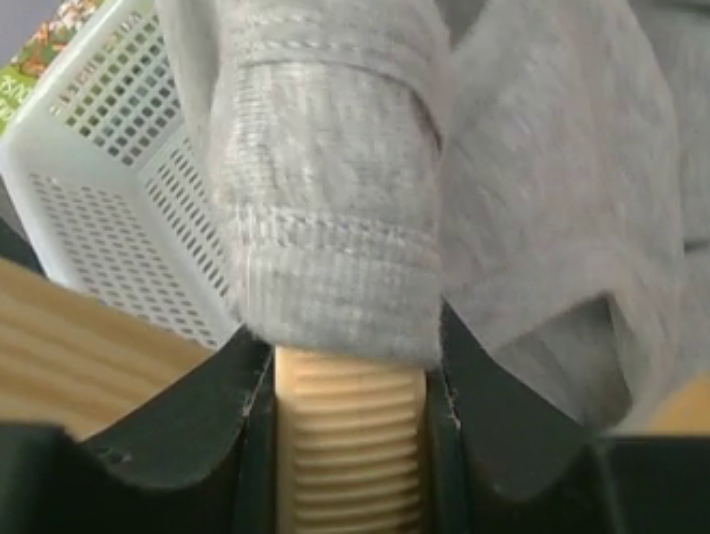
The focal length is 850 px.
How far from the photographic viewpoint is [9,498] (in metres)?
0.040

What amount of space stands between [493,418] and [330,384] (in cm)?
1.9

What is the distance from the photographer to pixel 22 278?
0.159 meters

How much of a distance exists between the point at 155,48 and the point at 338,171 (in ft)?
1.926

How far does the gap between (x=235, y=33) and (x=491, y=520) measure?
0.215 ft

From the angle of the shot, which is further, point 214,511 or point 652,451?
point 214,511

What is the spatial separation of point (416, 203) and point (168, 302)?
0.483 metres

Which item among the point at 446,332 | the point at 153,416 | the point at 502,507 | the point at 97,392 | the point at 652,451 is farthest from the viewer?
the point at 97,392

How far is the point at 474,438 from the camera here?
8.3cm

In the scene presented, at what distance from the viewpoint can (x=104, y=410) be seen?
16.4cm

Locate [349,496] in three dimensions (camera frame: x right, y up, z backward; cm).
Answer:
(-0.1, -2.5, -9.5)

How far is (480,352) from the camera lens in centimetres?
11.0

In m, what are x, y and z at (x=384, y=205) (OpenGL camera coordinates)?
(0.004, 0.007, -0.101)

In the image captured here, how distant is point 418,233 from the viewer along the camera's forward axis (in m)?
0.104

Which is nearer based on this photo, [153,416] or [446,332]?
[153,416]

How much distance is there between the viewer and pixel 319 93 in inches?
3.98

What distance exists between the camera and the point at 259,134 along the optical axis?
0.100 meters

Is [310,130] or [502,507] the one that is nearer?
[502,507]

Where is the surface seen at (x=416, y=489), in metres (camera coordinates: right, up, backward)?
(0.007, -0.025, -0.097)

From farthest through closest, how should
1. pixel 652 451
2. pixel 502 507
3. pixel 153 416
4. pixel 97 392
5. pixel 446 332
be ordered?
pixel 97 392 → pixel 446 332 → pixel 153 416 → pixel 502 507 → pixel 652 451

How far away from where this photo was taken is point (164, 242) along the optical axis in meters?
0.633

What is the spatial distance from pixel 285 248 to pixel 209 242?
0.530 metres

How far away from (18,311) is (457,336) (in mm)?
85
